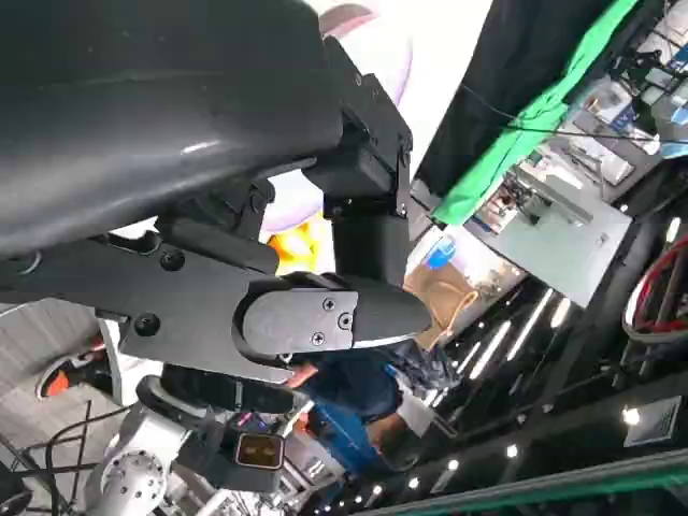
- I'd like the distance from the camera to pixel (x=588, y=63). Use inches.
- From the lens, pixel (x=588, y=63) is about 33.7 in away.
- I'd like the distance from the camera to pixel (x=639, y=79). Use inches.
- From the lens, pixel (x=639, y=79) is about 41.2 in away.
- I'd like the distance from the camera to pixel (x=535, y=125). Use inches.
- From the lens, pixel (x=535, y=125) is about 38.0 in away.
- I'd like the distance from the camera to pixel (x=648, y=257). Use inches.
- From the lens, pixel (x=648, y=257) is about 160.8 in away.
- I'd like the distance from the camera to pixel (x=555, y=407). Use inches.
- From the lens, pixel (x=555, y=407) is about 131.8 in away.
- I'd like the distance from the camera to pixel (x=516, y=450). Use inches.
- From the lens, pixel (x=516, y=450) is about 131.2 in away.
